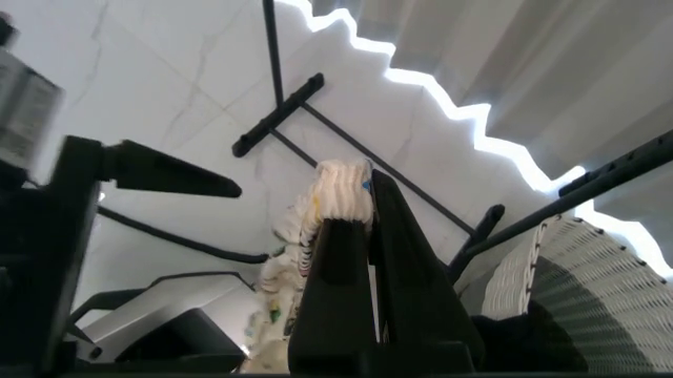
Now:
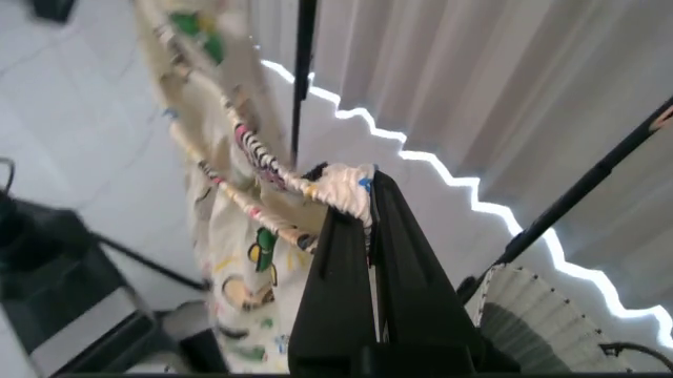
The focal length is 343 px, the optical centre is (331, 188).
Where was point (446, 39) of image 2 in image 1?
out of view
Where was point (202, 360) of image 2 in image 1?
[185, 346]
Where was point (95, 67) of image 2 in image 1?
out of view
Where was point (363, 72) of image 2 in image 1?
out of view
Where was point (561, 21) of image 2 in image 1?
out of view
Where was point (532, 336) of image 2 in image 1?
[580, 290]
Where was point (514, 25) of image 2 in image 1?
out of view
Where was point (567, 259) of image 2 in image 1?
hidden
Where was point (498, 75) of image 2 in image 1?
out of view
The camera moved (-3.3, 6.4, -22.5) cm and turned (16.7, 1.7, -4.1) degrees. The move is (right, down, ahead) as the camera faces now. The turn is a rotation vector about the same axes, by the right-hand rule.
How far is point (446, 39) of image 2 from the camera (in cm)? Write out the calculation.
Match in image 1: out of view, so can't triangulate
Estimated depth ≈ 133.7 cm
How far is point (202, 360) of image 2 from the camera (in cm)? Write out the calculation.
Match in image 1: (185, 346)
Lens distortion: small
Without the rotation = (185, 346) rotated by (-16.7, -1.7, 4.1) degrees = (123, 480)
Disparity in y = 480 − 360 = 120 px
Pixels from centre = 480 − 188 = 292 px
Depth = (focal length × move down − pixels from centre × move ahead) / disparity = (343 × 6.4 − 292 × (-22.5)) / 120 = (2195.2 − (-6570)) / 120 = 8765.2 / 120 = 73.0 cm
